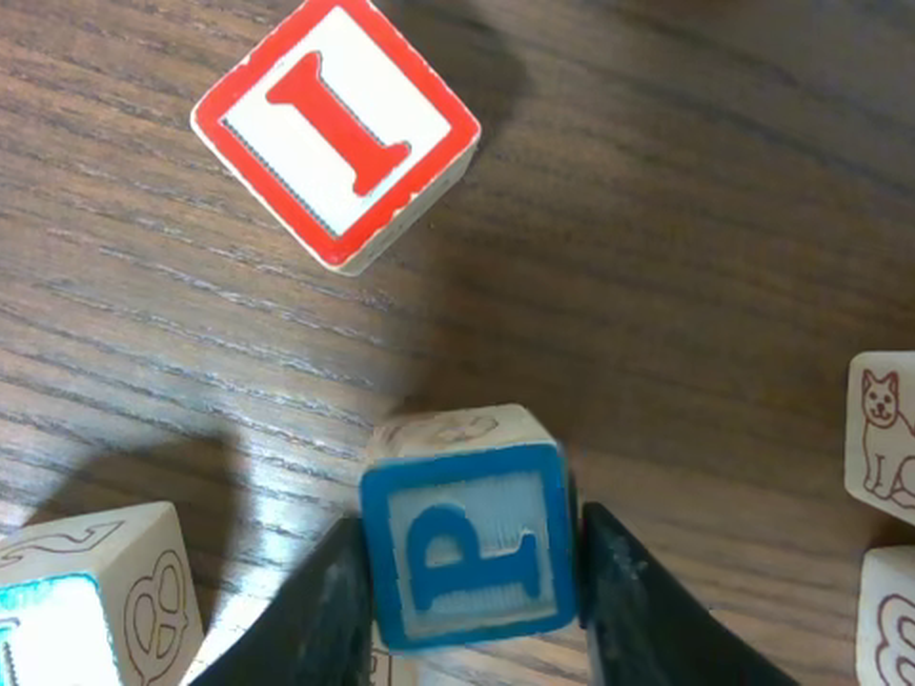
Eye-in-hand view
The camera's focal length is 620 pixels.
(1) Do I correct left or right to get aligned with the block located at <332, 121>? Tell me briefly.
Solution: Left for the block located at <332, 121>.
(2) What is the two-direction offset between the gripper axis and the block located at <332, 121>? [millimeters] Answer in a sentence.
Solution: It's 17 millimeters to the left and 63 millimeters up in the gripper's frame.
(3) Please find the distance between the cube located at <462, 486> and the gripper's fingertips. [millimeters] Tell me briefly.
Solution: About 16 millimeters.
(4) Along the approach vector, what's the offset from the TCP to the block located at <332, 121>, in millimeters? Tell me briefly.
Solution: 17 millimeters in the pointing direction.
